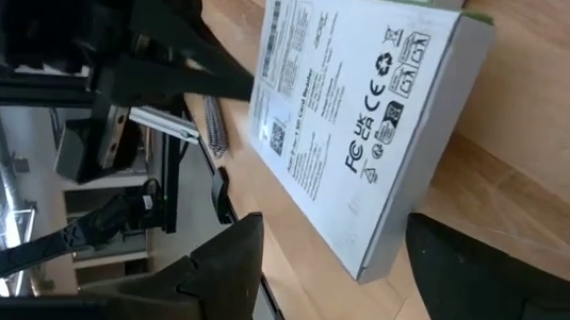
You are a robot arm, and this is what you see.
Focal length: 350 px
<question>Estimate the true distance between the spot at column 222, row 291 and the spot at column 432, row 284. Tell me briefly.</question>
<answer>About 53 mm, straight-line.</answer>
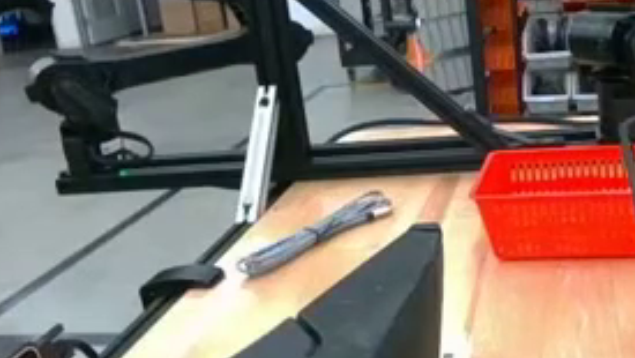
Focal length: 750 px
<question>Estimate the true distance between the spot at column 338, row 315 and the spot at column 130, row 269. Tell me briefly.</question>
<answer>About 2859 mm, straight-line.</answer>
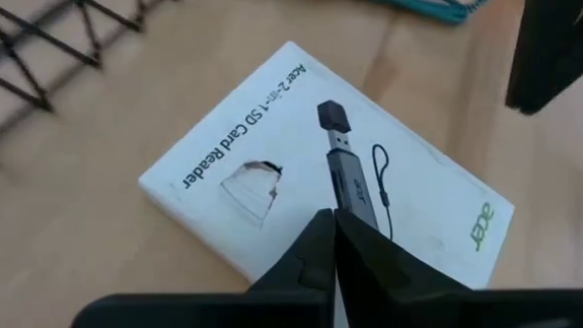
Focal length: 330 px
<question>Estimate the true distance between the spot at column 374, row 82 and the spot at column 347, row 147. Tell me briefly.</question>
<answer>About 48 mm, straight-line.</answer>
